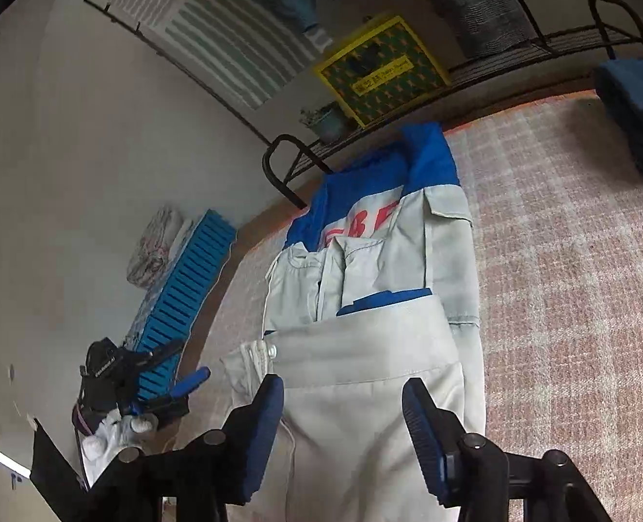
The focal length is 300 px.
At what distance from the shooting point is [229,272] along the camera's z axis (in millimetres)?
1848

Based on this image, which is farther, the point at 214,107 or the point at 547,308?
the point at 214,107

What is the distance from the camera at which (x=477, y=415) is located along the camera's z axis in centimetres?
15.8

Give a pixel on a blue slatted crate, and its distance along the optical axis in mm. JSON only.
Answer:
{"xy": [185, 296], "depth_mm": 1859}

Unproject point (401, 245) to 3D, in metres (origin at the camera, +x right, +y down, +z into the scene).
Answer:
(0.076, -0.015, 0.282)

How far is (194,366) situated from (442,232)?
1520 mm

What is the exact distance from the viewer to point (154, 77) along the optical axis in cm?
132.9

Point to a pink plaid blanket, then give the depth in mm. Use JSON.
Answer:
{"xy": [578, 306], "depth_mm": 151}

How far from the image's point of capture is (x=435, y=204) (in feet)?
0.89

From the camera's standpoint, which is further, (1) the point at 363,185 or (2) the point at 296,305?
(1) the point at 363,185

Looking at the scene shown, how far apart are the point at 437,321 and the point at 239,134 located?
1724 millimetres

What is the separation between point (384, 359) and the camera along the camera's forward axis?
18.9cm

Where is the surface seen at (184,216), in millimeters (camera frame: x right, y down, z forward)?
(-1130, -398, 2294)

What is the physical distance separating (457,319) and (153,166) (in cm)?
228.4

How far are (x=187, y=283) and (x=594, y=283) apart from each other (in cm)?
206.8

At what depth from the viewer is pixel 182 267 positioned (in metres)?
1.90

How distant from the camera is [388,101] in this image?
2.744 feet

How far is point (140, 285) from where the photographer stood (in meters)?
2.38

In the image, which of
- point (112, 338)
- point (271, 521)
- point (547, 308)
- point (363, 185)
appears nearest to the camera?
point (547, 308)
